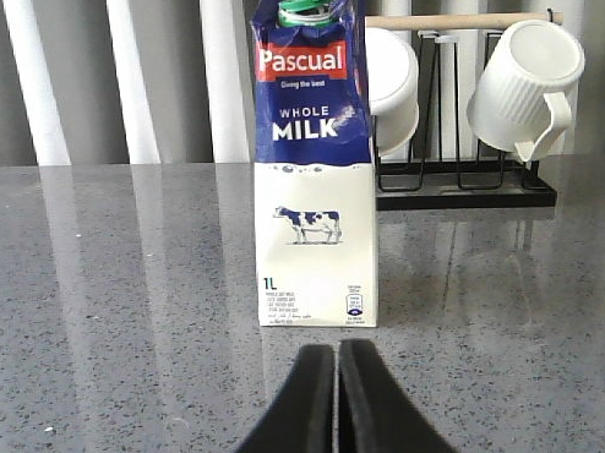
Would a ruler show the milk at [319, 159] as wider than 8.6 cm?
No

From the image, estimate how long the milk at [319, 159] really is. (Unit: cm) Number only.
18.2

